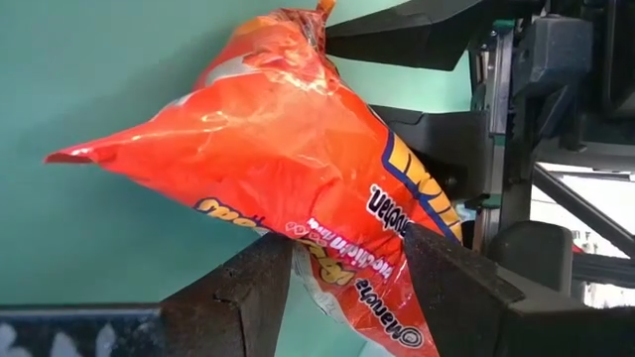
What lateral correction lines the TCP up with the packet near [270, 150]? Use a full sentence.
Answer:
The horizontal offset in the image from the tool tip to the packet near [270, 150] is 2.2 centimetres to the left.
